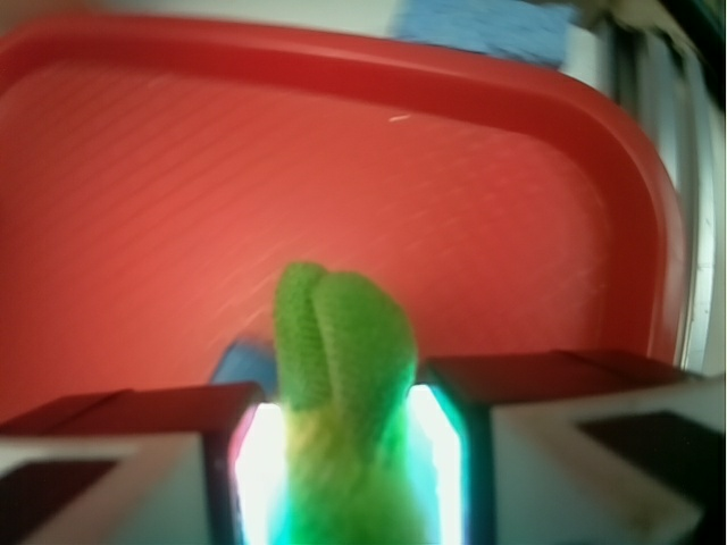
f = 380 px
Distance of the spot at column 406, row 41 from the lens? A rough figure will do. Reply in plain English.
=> The estimated depth of the spot at column 406, row 41 from the camera is 13 cm.
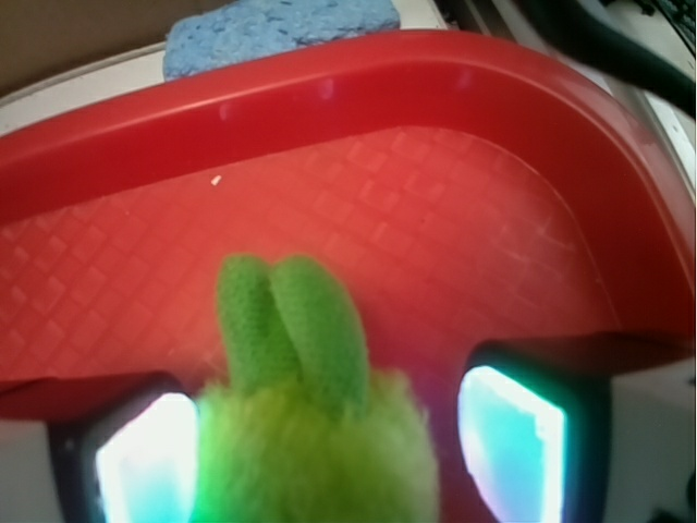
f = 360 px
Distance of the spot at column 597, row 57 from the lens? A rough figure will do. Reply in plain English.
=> The estimated depth of the spot at column 597, row 57 from the camera is 9 cm.
